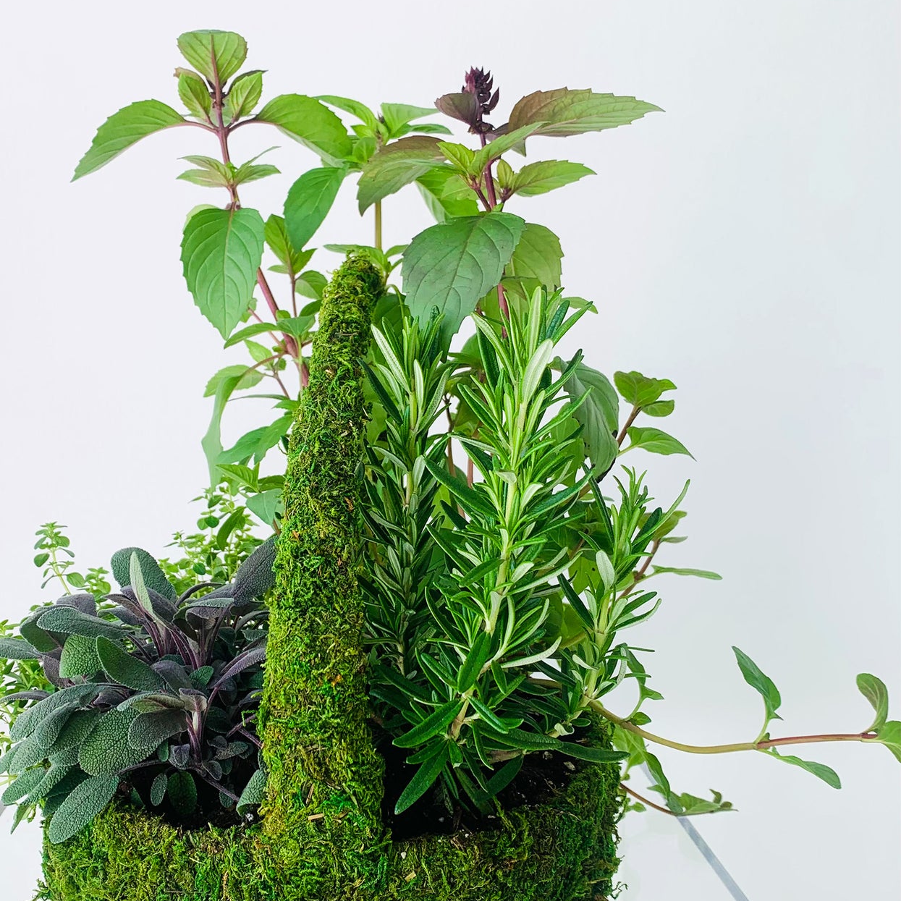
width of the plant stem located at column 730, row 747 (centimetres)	0.4
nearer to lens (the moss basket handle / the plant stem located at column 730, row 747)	moss basket handle
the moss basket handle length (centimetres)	21.5
